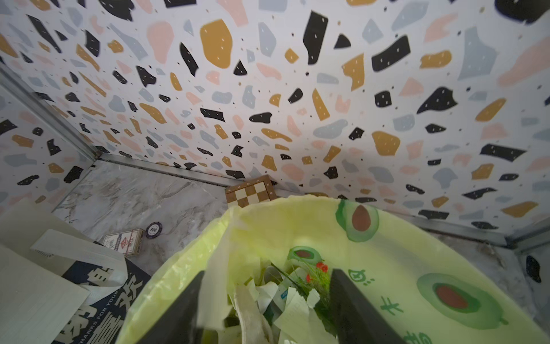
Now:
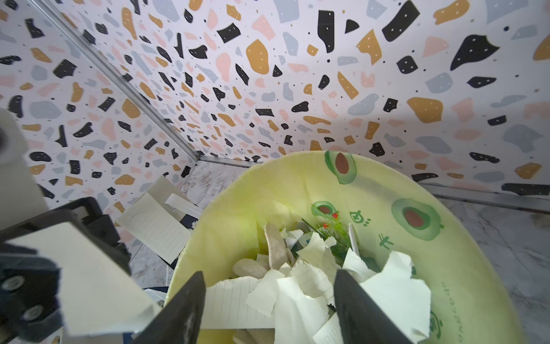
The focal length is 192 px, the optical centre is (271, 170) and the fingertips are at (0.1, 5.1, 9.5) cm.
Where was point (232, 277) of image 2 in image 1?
out of view
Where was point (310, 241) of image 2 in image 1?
[287, 299]
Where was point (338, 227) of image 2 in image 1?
[319, 277]
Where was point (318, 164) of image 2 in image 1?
[323, 213]
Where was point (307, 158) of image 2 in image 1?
[312, 207]
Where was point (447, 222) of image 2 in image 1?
[511, 317]
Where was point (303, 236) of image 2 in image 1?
[277, 291]
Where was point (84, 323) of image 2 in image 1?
out of view
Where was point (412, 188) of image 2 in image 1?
[455, 264]
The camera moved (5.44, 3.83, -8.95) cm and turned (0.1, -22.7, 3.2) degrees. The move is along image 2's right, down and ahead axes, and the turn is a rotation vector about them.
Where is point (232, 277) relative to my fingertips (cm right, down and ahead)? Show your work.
Match in image 1: out of view, so can't triangulate
Estimated depth: about 26.2 cm
Right of the camera: about -5.2 cm
Down from the camera: about 13.5 cm
From the fingertips = (right, down, depth) - fingertips = (-5.2, 13.5, 26.2) - (0.1, 5.1, 9.5) = (-5.3, 8.4, 16.7) cm
Between the fingers? no
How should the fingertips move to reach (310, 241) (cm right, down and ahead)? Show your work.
Match in image 1: (287, 299)
Lens distortion: small
With the camera's turn undone = (287, 299) rotated by (-0.1, 22.7, -3.2) degrees = (380, 313)
Parallax in y = 313 - 241 = 72 px
Pixels from centre = 313 - 170 = 143 px
Depth = (focal length * move down - pixels from centre * move ahead) / parallax = (192 * 3.83 - 143 * (-8.95)) / 72 = (735.36 - (-1279.85)) / 72 = 2015.21 / 72 = 28.0 cm
Right of the camera: about 5.8 cm
Down from the camera: about 9.6 cm
From the fingertips = (right, down, depth) - fingertips = (5.8, 9.6, 28.0) - (0.1, 5.1, 9.5) = (5.7, 4.5, 18.5) cm
Between the fingers? no
